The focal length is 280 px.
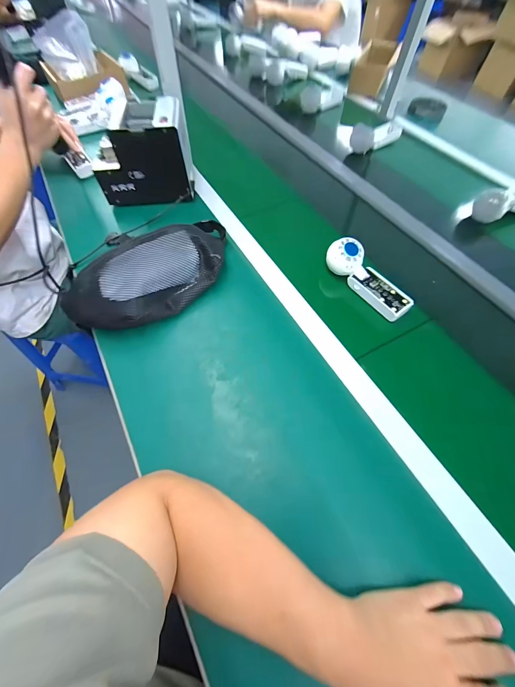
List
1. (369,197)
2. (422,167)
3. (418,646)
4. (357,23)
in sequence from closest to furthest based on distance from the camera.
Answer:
1. (418,646)
2. (369,197)
3. (422,167)
4. (357,23)

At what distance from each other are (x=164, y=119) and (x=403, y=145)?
2.257ft

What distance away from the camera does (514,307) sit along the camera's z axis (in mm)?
495

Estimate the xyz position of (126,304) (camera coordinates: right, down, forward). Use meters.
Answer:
(-0.196, -0.058, 0.412)

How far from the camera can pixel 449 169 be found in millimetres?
735

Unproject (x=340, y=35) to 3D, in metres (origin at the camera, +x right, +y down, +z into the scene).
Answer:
(0.366, -1.358, 1.222)

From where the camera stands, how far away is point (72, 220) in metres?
0.583

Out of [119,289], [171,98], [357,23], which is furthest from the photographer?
[357,23]

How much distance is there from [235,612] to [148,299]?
388mm

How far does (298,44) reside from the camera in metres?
1.040

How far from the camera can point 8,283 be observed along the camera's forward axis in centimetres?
64.4

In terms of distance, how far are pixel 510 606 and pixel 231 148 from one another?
122.9 cm

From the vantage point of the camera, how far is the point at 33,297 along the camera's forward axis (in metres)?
0.678

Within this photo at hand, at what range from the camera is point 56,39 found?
2.696 feet

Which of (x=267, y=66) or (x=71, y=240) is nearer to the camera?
(x=71, y=240)

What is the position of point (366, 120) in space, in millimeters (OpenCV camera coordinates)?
(354, -727, 901)

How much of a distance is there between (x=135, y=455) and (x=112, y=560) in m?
0.186

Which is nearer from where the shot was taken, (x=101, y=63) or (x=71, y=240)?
(x=71, y=240)

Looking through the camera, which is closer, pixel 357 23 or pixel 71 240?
pixel 71 240

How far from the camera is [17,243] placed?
60.6 centimetres

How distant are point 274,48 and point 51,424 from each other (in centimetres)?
176.3

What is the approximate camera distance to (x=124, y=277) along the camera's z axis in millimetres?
420

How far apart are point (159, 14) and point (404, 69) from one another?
0.649 metres
